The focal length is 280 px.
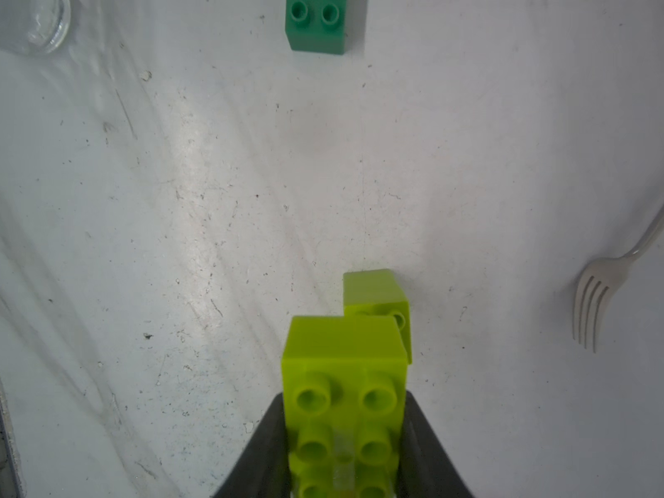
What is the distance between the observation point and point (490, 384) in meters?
0.20

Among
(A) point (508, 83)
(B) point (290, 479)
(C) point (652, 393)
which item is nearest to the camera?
(B) point (290, 479)

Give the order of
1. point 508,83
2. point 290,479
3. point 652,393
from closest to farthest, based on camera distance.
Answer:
1. point 290,479
2. point 508,83
3. point 652,393

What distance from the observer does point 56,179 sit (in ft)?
0.61

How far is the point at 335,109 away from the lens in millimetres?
172

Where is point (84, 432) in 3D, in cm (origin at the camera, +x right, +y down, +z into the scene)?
(-18.6, 13.0, 21.8)

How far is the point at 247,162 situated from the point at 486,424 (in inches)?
9.65

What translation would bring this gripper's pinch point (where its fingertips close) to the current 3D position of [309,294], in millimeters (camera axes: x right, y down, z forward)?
(-19, -22, 98)

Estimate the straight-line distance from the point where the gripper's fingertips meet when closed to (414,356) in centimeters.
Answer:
11.9

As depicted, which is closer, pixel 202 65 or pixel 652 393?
pixel 202 65

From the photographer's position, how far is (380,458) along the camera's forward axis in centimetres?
7.6

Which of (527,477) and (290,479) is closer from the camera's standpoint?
(290,479)

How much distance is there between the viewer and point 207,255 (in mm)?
191

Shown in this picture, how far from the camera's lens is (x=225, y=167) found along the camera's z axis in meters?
0.18

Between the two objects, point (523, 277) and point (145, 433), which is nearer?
point (523, 277)

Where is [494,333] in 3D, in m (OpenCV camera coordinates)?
(0.116, 0.056, 0.192)

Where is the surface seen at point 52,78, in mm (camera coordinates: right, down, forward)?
(-170, -97, 176)

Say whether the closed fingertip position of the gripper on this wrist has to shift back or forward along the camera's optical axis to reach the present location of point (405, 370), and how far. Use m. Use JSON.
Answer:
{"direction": "back", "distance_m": 0.022}

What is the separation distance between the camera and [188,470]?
0.724 ft

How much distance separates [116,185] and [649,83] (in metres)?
0.34

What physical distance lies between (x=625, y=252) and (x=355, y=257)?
18.1cm

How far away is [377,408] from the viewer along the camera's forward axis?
7.5 cm

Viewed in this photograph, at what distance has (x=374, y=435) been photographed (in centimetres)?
7.5

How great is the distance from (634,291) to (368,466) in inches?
8.89

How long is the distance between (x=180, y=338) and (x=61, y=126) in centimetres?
14.6

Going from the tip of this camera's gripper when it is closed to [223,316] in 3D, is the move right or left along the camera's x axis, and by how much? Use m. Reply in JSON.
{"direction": "left", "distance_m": 0.080}

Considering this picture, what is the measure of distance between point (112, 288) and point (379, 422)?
20.4 centimetres
